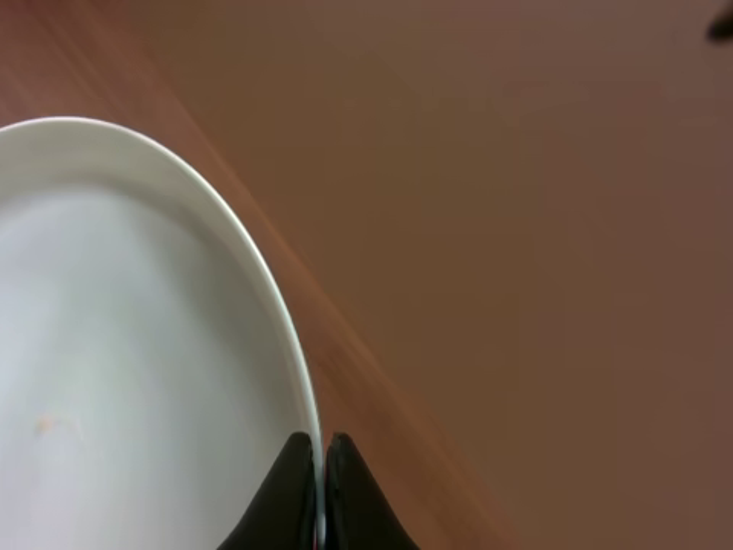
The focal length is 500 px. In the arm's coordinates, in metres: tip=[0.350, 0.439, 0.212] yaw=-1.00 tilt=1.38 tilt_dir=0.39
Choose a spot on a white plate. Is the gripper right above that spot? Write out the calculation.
White plate: at (64, 352)
Spot straight below the gripper: below the image
Error right in the image ≈ -0.039 m
Error up in the image ≈ 0.044 m
Image right, in the arm's axes = (cos(yaw), sin(yaw)) = (cos(-1.00), sin(-1.00)) = (0.540, -0.841)
Image up, in the arm's axes = (-sin(yaw), cos(yaw)) = (0.841, 0.540)
Move = error right × image right + error up × image up = -0.039 × (0.540, -0.841) + 0.044 × (0.841, 0.540) = (0.016, 0.057) m
New position = tip + move = (0.350, 0.439) + (0.016, 0.057) = (0.366, 0.496) m
Length of the move = √(0.016² + 0.057²) = 0.059 m
Lined up (within 0.02 m)? 0.059 ≥ 0.02, so no
